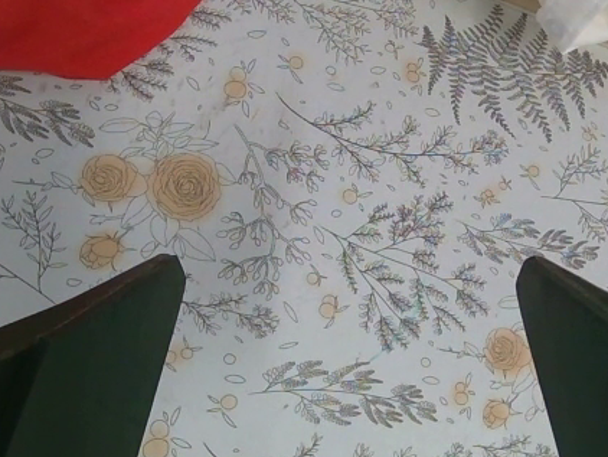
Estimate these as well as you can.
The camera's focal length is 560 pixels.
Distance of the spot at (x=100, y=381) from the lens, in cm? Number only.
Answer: 11.0
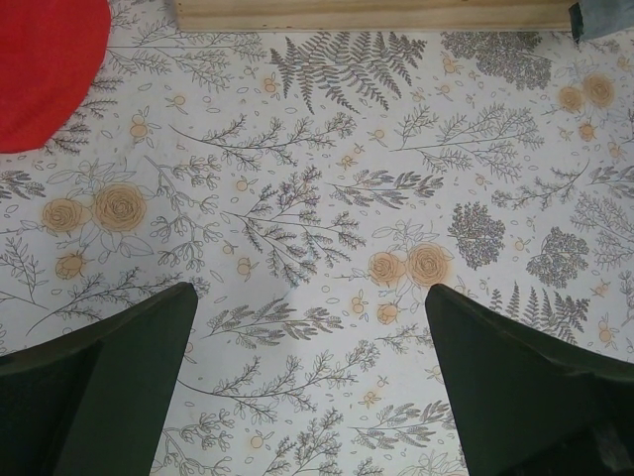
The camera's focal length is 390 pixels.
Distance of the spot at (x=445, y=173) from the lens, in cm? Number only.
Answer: 36.1
